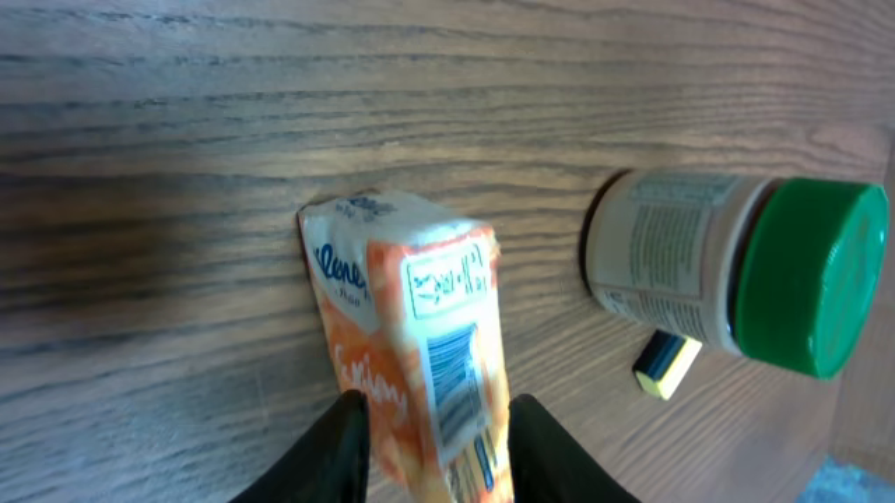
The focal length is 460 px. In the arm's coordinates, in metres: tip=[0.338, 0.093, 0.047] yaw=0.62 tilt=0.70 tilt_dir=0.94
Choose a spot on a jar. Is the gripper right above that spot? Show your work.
Jar: at (732, 259)
Going straight down, the gripper lands at: (442, 416)
Gap right in the picture ~ 0.108 m
Gap up in the picture ~ 0.020 m
Picture right, in the arm's axes = (cos(yaw), sin(yaw)) = (cos(0.62), sin(0.62)) = (0.814, 0.581)
Picture up, in the arm's axes = (-sin(yaw), cos(yaw)) = (-0.581, 0.814)
Move = gap right * picture right + gap up * picture up = 0.108 * (0.814, 0.581) + 0.020 * (-0.581, 0.814) = (0.076, 0.079) m
Target = tip + move = (0.338, 0.093) + (0.076, 0.079) = (0.414, 0.172) m
Distance to move = sqrt(0.076**2 + 0.079**2) = 0.110 m
Lined up (within 0.02 m)? 0.110 >= 0.02, so no
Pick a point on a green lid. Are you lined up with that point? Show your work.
Green lid: at (813, 260)
Going straight down, the gripper lands at: (442, 416)
Gap right in the picture ~ 0.110 m
Gap up in the picture ~ 0.023 m
Picture right, in the arm's axes = (cos(yaw), sin(yaw)) = (cos(0.62), sin(0.62)) = (0.814, 0.581)
Picture up, in the arm's axes = (-sin(yaw), cos(yaw)) = (-0.581, 0.814)
Move = gap right * picture right + gap up * picture up = 0.110 * (0.814, 0.581) + 0.023 * (-0.581, 0.814) = (0.076, 0.083) m
Target = tip + move = (0.338, 0.093) + (0.076, 0.083) = (0.414, 0.176) m
Distance to move = sqrt(0.076**2 + 0.083**2) = 0.113 m
Lined up (within 0.02 m)? 0.113 >= 0.02, so no
